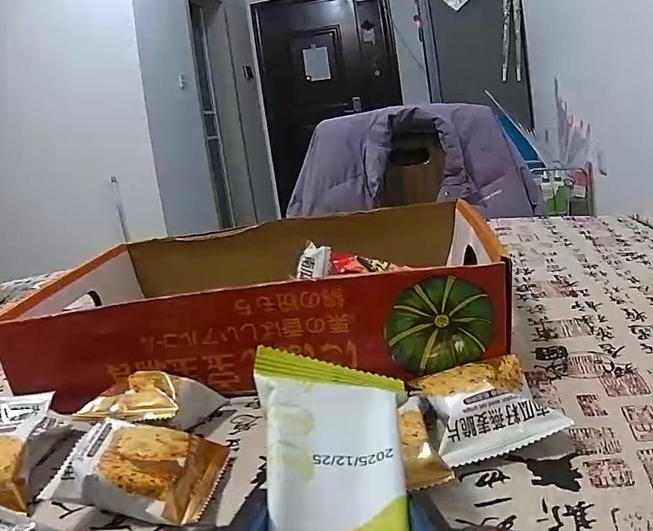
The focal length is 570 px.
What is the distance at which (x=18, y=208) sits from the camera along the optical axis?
3014 millimetres

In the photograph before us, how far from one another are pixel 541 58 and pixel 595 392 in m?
2.719

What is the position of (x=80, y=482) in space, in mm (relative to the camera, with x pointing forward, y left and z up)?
(217, 108, -89)

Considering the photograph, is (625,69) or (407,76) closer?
(625,69)

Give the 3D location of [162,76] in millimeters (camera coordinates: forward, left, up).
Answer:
(3052, 924, 1107)

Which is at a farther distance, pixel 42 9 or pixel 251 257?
pixel 42 9

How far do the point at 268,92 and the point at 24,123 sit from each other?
240.0 centimetres

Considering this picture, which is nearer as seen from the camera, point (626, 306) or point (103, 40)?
point (626, 306)

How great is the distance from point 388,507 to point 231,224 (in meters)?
3.980

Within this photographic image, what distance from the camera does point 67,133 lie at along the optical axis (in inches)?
113.24

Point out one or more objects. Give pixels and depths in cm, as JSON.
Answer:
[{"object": "purple jacket", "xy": [341, 161], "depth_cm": 134.7}, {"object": "green-and-white bar wrapper", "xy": [335, 491], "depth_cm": 13.4}]

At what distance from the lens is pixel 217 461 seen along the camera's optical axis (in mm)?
256

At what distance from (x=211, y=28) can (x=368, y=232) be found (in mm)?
4074

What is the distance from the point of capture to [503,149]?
1.281 m

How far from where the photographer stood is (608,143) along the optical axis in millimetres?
1754

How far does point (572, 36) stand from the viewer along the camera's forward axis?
1.974m

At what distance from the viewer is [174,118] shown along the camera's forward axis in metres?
3.182

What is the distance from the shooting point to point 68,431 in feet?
1.011
